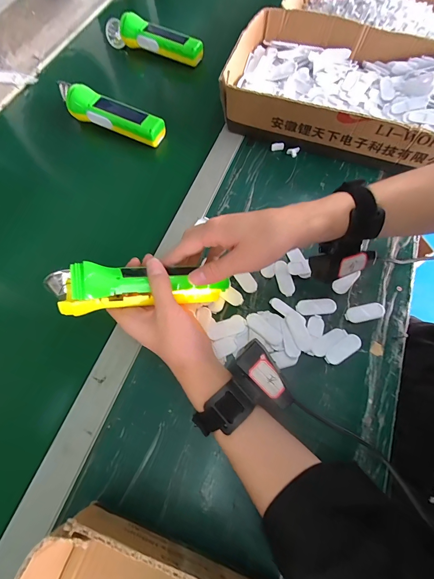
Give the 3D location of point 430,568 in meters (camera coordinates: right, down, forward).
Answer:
(0.153, 0.199, 0.203)

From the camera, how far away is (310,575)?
207 millimetres

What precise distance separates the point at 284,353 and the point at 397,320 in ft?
0.510

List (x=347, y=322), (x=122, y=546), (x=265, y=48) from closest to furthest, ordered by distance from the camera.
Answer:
(x=122, y=546), (x=347, y=322), (x=265, y=48)

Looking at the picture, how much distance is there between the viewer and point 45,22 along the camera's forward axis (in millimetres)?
626

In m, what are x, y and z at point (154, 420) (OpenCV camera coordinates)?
(-0.070, 0.145, 0.316)

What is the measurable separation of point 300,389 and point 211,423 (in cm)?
12.8

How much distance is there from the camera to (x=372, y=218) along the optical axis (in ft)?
0.907

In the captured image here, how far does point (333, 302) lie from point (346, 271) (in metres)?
0.064

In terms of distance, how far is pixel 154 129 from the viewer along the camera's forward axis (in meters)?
0.462

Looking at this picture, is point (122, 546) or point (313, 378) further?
point (313, 378)

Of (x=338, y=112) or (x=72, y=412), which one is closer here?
(x=72, y=412)

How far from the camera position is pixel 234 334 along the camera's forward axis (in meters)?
0.345

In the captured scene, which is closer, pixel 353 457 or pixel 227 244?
pixel 227 244

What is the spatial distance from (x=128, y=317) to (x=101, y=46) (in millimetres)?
916

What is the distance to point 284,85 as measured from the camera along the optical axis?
0.475m

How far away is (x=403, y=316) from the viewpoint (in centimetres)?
36.3

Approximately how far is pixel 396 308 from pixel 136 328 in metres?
0.324

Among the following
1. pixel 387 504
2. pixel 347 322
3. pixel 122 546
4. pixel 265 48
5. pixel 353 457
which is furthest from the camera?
pixel 265 48

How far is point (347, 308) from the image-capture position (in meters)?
0.365

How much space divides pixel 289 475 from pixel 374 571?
0.079 meters

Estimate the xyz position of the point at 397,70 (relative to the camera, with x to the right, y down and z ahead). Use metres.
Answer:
(0.309, -0.375, 0.488)

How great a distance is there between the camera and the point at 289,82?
479 millimetres
